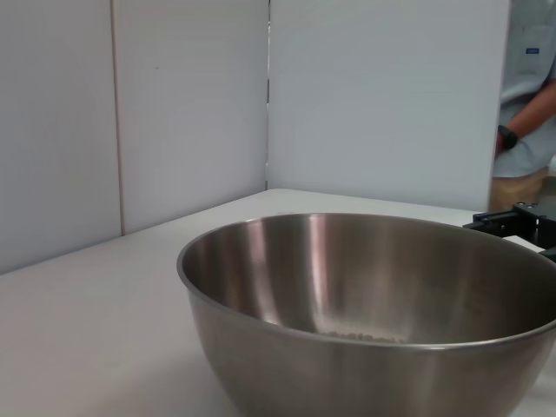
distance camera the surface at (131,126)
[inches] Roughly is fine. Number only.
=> 26
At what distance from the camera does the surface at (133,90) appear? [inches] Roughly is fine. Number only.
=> 26
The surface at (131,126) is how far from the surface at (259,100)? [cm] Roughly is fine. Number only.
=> 33
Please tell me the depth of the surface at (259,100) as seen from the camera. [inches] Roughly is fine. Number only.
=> 37
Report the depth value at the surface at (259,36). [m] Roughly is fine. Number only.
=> 0.91
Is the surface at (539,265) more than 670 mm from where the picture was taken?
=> No.
